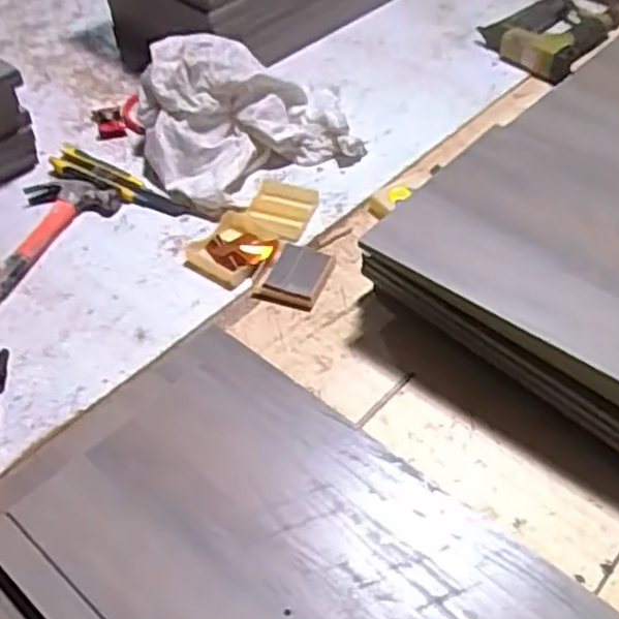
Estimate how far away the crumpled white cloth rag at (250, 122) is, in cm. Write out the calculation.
Edges: (142, 149), (366, 147)
Actual span ~ 25.9 cm
Span in the image = sqrt((366 - 142)**2 + (149 - 147)**2) = 224 px
Focal length ~ 740 px
Distance from the camera = focal length * actual span / span in the image = 740 * 25.9 / 224 = 85.6 cm
